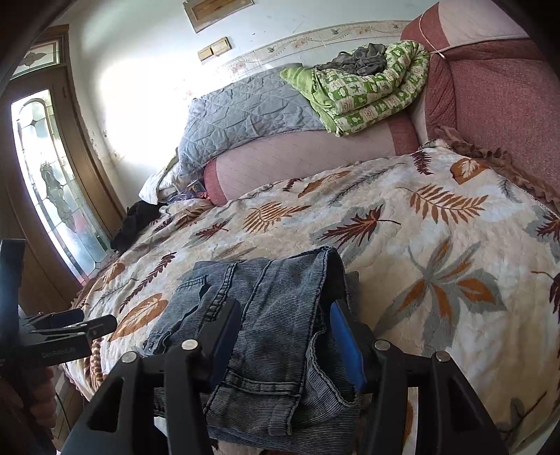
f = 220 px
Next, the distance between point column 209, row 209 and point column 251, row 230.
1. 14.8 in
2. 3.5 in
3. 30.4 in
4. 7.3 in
1
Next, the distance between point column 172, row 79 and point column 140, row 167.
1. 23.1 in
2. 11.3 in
1
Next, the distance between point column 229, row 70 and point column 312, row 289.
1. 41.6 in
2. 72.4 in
1
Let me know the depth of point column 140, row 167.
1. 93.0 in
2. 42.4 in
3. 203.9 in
2
